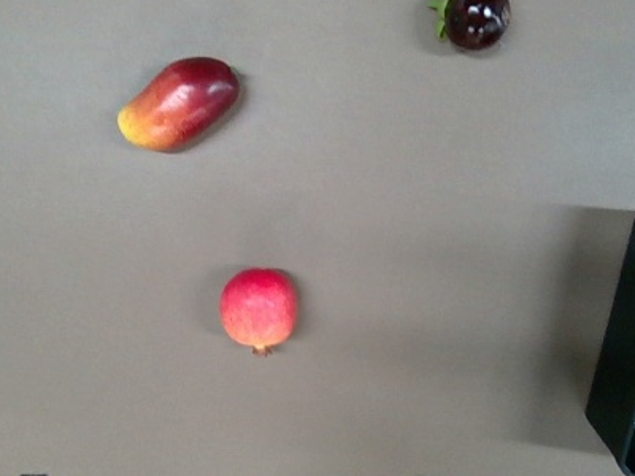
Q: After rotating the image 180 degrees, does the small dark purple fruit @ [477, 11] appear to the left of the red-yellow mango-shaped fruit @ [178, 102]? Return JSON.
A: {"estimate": "yes"}
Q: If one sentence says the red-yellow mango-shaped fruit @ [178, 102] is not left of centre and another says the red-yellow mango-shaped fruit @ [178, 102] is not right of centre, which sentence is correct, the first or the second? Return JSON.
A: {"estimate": "the second"}
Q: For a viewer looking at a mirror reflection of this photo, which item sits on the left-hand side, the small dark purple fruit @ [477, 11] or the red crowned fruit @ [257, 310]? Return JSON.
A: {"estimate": "the small dark purple fruit"}
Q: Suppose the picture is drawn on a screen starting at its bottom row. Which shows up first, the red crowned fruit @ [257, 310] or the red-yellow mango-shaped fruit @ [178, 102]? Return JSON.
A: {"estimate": "the red crowned fruit"}
